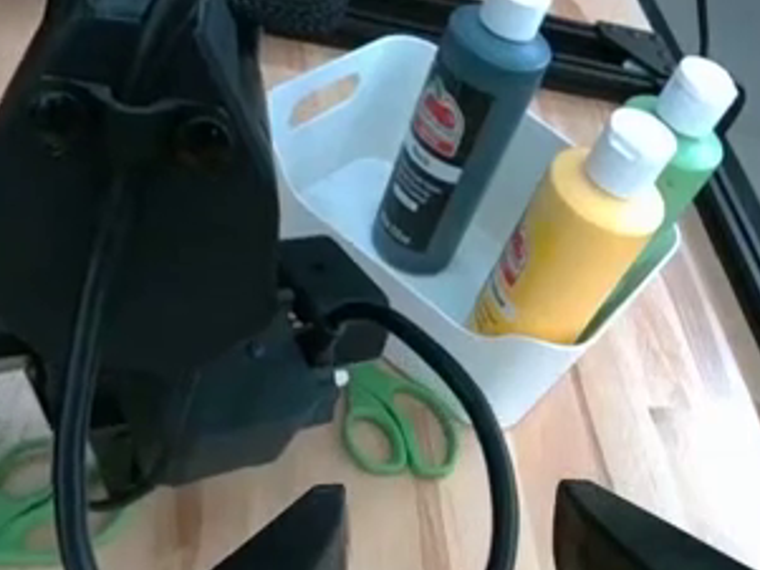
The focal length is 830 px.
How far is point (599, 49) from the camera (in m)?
0.651
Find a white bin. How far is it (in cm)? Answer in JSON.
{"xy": [339, 145], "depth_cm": 47.1}
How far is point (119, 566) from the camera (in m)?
0.326
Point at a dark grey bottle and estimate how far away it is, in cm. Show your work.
Position in the image: (491, 61)
Edges: (419, 103), (507, 141)
Span in the image = sqrt((507 - 419)**2 + (141 - 103)**2) = 96 px
Actual span ~ 4.5 cm
Distance from the camera = focal length * actual span / span in the image = 830 * 4.5 / 96 = 38.9 cm
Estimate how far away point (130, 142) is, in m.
0.148
